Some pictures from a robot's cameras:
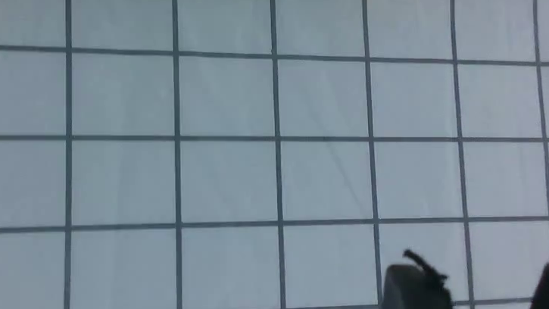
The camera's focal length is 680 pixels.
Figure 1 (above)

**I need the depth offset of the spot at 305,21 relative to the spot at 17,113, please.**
The gap is 1.8 inches.

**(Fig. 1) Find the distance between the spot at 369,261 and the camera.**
Depth: 12.8 inches.

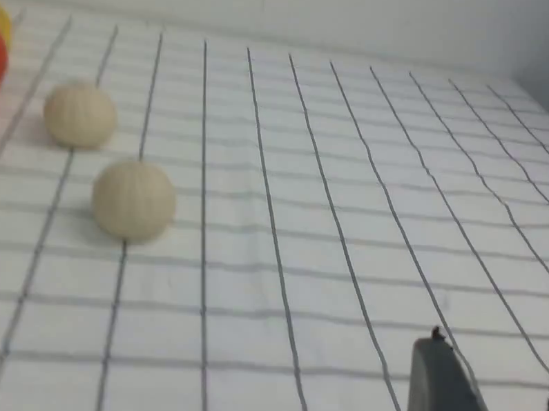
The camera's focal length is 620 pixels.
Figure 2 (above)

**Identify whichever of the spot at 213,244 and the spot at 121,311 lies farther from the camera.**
The spot at 213,244 sits farther back.

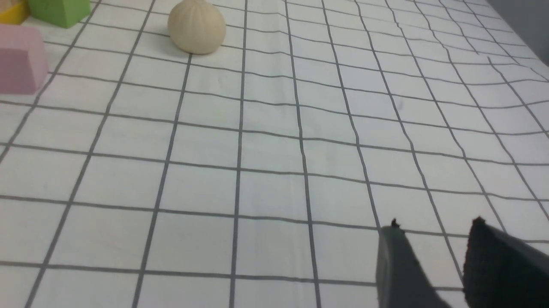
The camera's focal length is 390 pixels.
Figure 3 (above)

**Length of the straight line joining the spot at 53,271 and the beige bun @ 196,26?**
My estimate is 8.9 inches.

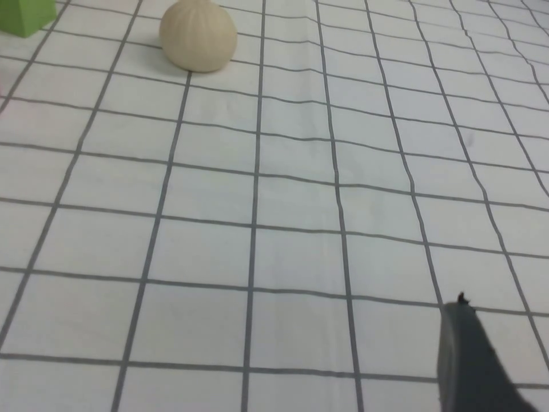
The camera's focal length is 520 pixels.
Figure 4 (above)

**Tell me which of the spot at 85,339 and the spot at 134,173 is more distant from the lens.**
That's the spot at 134,173.

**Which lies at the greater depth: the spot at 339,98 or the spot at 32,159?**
The spot at 339,98, I'd say.

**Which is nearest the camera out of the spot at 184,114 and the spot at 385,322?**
The spot at 385,322.

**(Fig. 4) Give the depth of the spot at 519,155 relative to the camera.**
It's about 13.9 inches away.

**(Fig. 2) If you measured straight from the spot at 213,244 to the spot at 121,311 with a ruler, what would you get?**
Somewhere around 3.3 inches.

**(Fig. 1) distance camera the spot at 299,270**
Estimated at 12.3 inches.

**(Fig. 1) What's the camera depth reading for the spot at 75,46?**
I'd estimate 11.6 inches.

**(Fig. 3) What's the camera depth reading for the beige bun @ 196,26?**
Somewhere near 13.3 inches.

